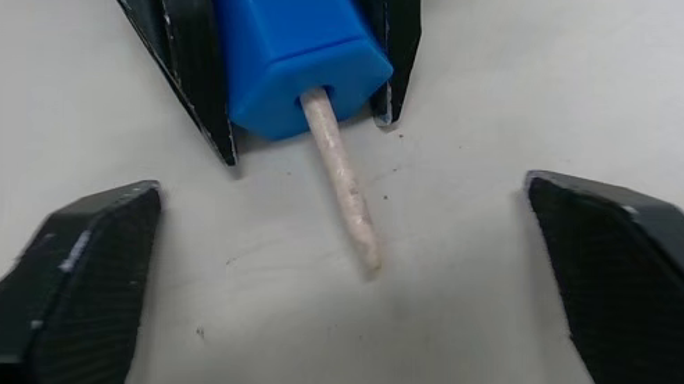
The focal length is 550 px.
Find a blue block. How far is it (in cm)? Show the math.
Pixel: (294, 33)
Opposite edges: (224, 49), (356, 6)
Span in pixels = sqrt((356 - 224)^2 + (49 - 6)^2) = 139 px
Physical span: about 2.5 cm
Distance from the camera = focal length * physical span / span in pixels = 550 * 2.5 / 139 = 9.9 cm
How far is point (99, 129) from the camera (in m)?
0.109
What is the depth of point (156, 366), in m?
0.092
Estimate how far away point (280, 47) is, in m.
0.090
